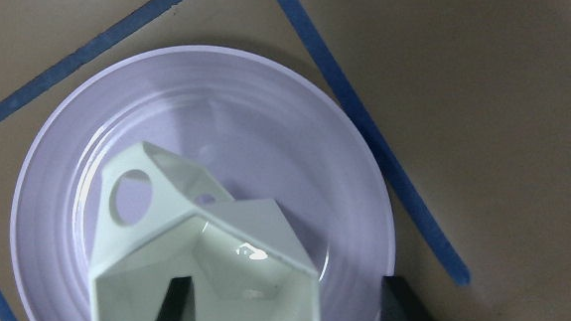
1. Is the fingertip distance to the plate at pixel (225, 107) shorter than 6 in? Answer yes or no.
yes
